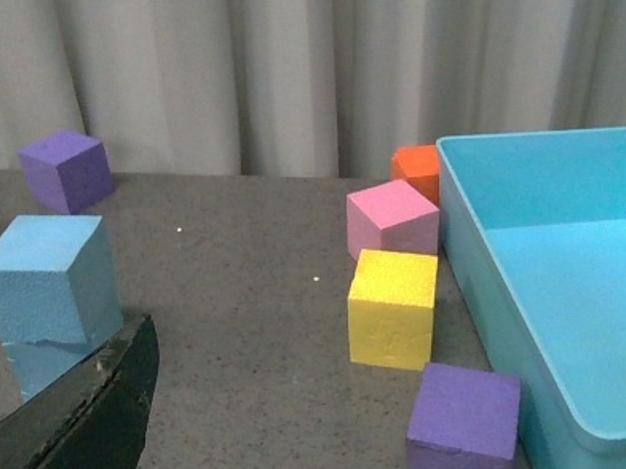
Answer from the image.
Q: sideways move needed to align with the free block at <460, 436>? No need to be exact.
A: Lining my fingers up with the free block at <460, 436> takes a sideways move of 5 cm to the right.
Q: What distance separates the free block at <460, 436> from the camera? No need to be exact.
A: The free block at <460, 436> lies at roughly 34 cm from the camera.
